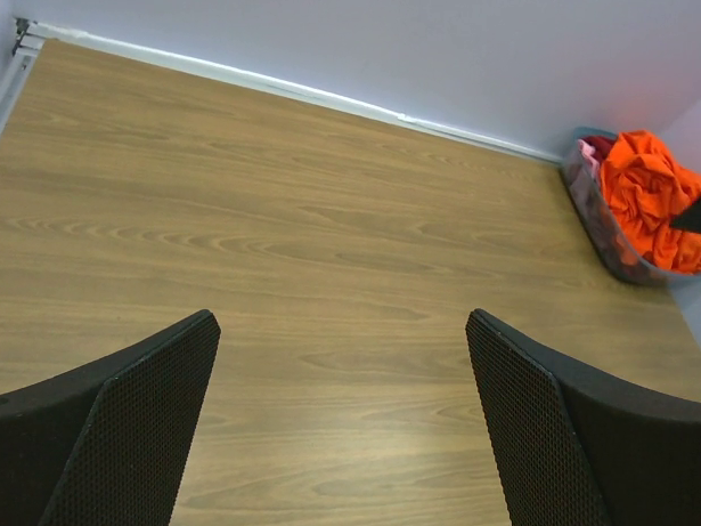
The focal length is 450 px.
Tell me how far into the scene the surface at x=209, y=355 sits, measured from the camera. 14.3 cm.
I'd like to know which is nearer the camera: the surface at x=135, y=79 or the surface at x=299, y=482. The surface at x=299, y=482.
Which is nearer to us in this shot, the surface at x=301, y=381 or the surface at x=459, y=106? The surface at x=301, y=381.
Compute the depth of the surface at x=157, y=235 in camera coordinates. 52.6 cm.
